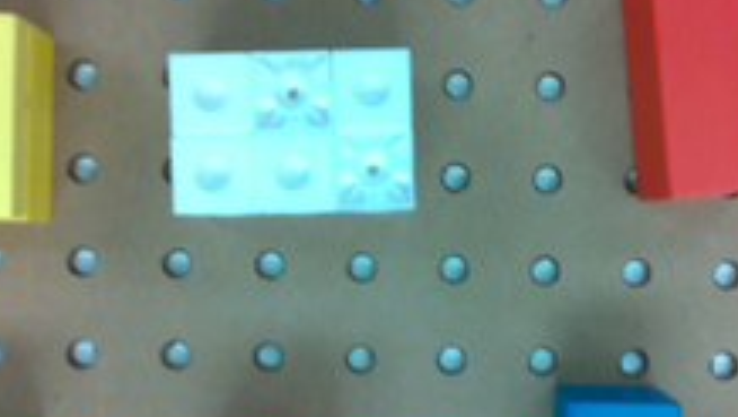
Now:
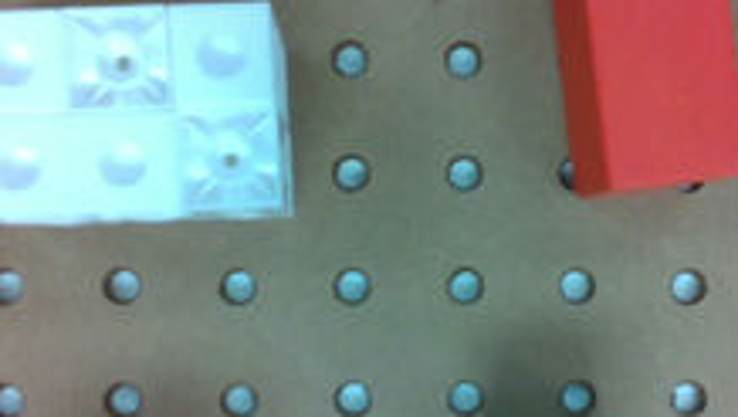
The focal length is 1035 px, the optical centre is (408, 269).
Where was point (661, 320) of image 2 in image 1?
[704, 301]
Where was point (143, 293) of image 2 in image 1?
[286, 271]
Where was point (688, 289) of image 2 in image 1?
[728, 277]
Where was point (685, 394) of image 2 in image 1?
[721, 362]
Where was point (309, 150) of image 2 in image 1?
[422, 158]
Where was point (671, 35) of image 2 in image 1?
[723, 77]
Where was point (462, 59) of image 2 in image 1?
[548, 86]
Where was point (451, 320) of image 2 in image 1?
[533, 298]
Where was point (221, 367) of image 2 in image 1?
[346, 332]
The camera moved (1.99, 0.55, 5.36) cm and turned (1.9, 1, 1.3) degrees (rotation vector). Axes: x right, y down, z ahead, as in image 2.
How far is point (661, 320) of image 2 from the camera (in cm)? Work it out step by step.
Same point in image 1: (704, 301)
Lens distortion: small
Corrected for the turn = (704, 301) rotated by (-1.9, -1, -1.3) degrees = (686, 329)
Shift in x = 686 − 661 = 25 px
Pixels from centre = 686 − 408 = 278 px
Depth = (focal length × move right − pixels from centre × move ahead) ÷ shift = (1035 × 1.99 − 278 × 5.36) ÷ 25 = (2059.65 − 1490.08) ÷ 25 = 569.57 ÷ 25 = 22.8 cm
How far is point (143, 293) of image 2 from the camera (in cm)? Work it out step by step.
Same point in image 1: (286, 271)
Lens distortion: small
Corrected for the turn = (286, 271) rotated by (-1.9, -1, -1.3) degrees = (268, 308)
Shift in x = 268 − 143 = 125 px
Pixels from centre = 268 − 408 = -140 px
Depth = (focal length × move right − pixels from centre × move ahead) ÷ shift = (1035 × 1.99 − (-140) × 5.36) ÷ 125 = (2059.65 − (-750.4)) ÷ 125 = 2810.05 ÷ 125 = 22.5 cm
